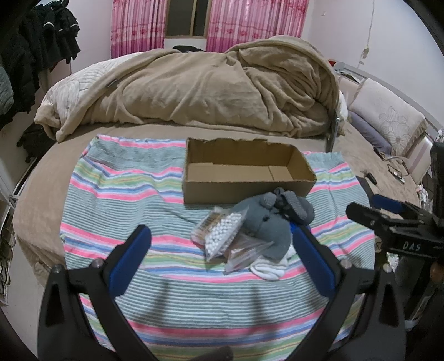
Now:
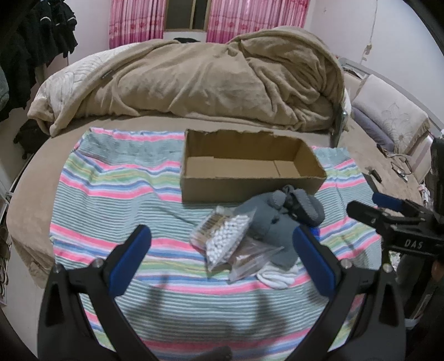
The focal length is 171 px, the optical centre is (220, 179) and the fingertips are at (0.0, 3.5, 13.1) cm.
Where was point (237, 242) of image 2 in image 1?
[232, 236]
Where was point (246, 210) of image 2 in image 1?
[239, 209]
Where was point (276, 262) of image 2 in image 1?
[266, 255]
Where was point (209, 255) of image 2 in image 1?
[207, 248]
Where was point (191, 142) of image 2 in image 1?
[192, 149]
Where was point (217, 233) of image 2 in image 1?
[214, 229]
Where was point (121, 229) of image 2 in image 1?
[128, 228]
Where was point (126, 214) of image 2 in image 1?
[133, 214]
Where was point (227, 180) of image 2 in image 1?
[224, 184]
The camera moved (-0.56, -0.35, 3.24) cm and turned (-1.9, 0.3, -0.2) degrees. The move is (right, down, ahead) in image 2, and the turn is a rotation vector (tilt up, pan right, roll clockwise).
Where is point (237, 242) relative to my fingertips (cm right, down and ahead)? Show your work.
In image 1: (232, 236)
Lens distortion: small
With the camera's turn undone = (232, 236) rotated by (1.9, -0.3, 0.2) degrees = (231, 230)
Shift in y = 230 - 242 = -12 px
Pixels from centre = 230 - 179 = 51 px
Depth = (focal length * move down - pixels from centre * move ahead) / shift = (171 * (-0.35) - 51 * 3.24) / (-12) = (-59.85 - 165.24) / (-12) = -225.09 / (-12) = 18.8 cm
Right of the camera ~ 2.0 cm
Down from the camera ~ 7.2 cm
Offset = (right, down, depth) - fingertips = (2.0, 7.2, 18.8) - (0.0, 3.5, 13.1) = (2.0, 3.7, 5.7) cm
Between the fingers? no
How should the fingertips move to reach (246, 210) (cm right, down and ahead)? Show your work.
In image 1: (239, 209)
Lens distortion: small
With the camera's turn undone = (239, 209) rotated by (1.9, -0.3, 0.2) degrees = (238, 203)
Shift in x = 238 - 246 = -8 px, too small to triangulate
Estimated depth ~ 21.2 cm
Right of the camera = (x - centre x) * depth / focal length = (246 - 220) * 21.2 / 171 = 3.2 cm
Down from the camera = (y - centre y) * depth / focal length = (210 - 179) * 21.2 / 171 = 3.8 cm
Offset = (right, down, depth) - fingertips = (3.2, 3.8, 21.2) - (0.0, 3.5, 13.1) = (3.2, 0.3, 8.1) cm
Between the fingers? no
